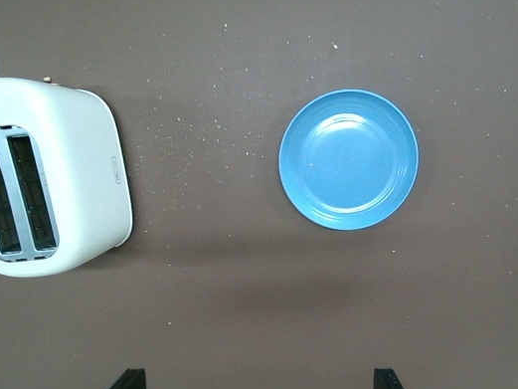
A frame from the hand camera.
A puck slides from the white toaster horizontally toward the right border of the image. Will it go over the image's central vertical line?
=> yes
Going by the picture, should the white toaster be shifted left or right to make it less off-centre?
=> right
